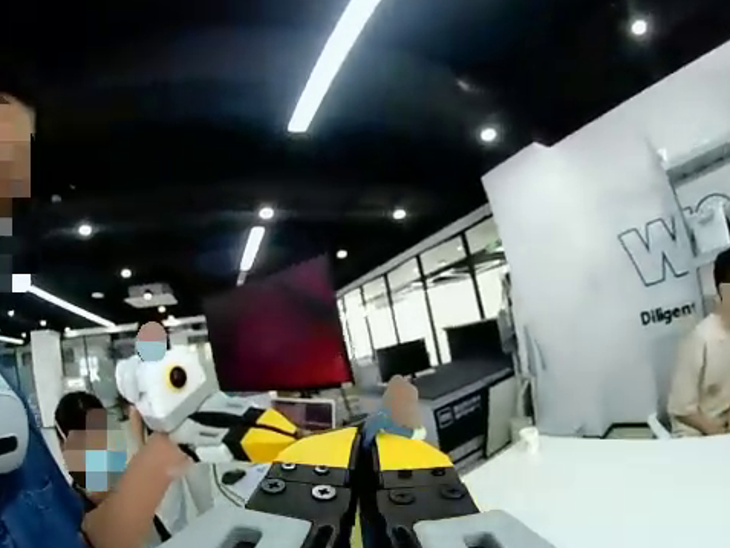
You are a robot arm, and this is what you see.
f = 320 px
**Question:** closer one? the point at (332,377) / the point at (190,479)
**Answer:** The point at (332,377)

**Question:** Verify: the point at (166,296) has smaller depth from the camera than the point at (533,473). Answer yes or no.
**Answer:** No

**Question:** In three-dimensional space, how far apart are the point at (320,57) and the point at (560,182)?
**Answer:** 7.2 feet

**Question:** Please estimate how far the point at (573,204) lies from the point at (166,296).
**Answer:** 19.5 feet

**Question:** Camera distance of the point at (560,182)?
**Answer:** 7.7 feet

**Question:** please estimate depth for the point at (320,57)
**Answer:** 4.2 feet

**Question:** Is the gap between the camera and the point at (573,204) smaller than 20 feet? Answer yes or no.
**Answer:** Yes

